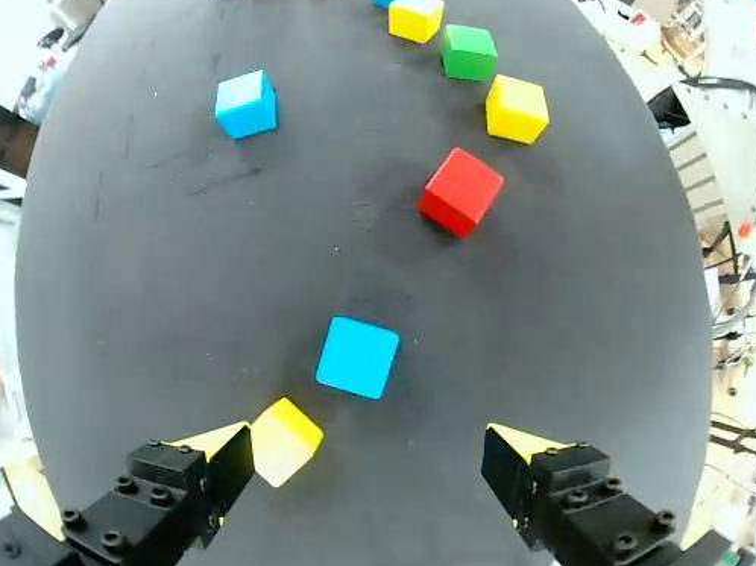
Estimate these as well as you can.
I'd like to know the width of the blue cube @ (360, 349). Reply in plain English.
Close to 3.0cm.
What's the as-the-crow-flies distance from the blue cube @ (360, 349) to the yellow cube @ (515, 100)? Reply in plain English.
I get 16.1cm.
